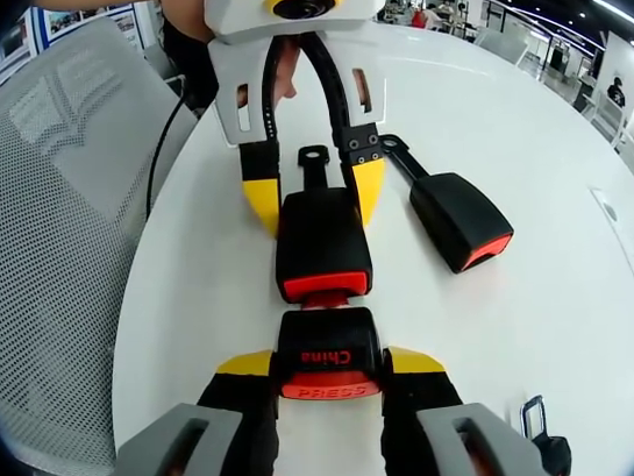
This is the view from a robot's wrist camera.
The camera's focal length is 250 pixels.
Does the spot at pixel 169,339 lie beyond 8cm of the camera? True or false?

True.

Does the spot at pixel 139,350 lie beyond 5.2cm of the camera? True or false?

True.

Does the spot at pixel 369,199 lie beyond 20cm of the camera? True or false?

False.

